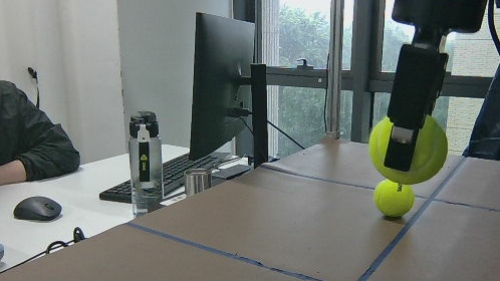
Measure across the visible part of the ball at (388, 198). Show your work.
Physical span ≈ 6.6 cm
Edge pixels: (373, 198), (414, 198)
Span in pixels = 414 - 373 = 41 px
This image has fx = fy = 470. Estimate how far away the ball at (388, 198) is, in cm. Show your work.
Depth = focal length · physical span / span in pixels = 470 · 6.6 / 41 = 75.7 cm
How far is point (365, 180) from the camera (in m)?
1.02
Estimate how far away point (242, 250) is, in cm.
67.0
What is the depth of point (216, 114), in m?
1.12
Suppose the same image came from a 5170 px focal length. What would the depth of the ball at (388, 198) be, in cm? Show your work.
Depth = focal length · physical span / span in pixels = 5170 · 6.6 / 41 = 832.2 cm
